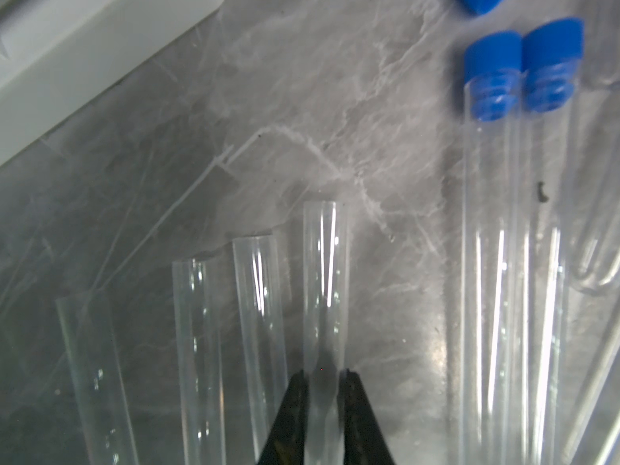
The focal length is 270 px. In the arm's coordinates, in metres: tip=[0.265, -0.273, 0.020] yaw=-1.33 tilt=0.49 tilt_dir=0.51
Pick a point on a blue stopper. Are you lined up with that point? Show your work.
Blue stopper: at (553, 45)
Spot straight below the gripper: (334, 375)
Gap right in the image ≈ 0.066 m
Gap up in the image ≈ 0.102 m
Image right, in the arm's axes = (cos(yaw), sin(yaw)) = (cos(-1.33), sin(-1.33)) = (0.238, -0.971)
Image up, in the arm's axes = (-sin(yaw), cos(yaw)) = (0.971, 0.238)
Move = gap right × image right + gap up × image up = 0.066 × (0.238, -0.971) + 0.102 × (0.971, 0.238) = (0.115, -0.040) m
Target = tip + move = (0.265, -0.273) + (0.115, -0.040) = (0.380, -0.313) m
Distance to move = √(0.115² + (-0.040)²) = 0.122 m
Lined up (within 0.02 m)? 0.122 ≥ 0.02, so no
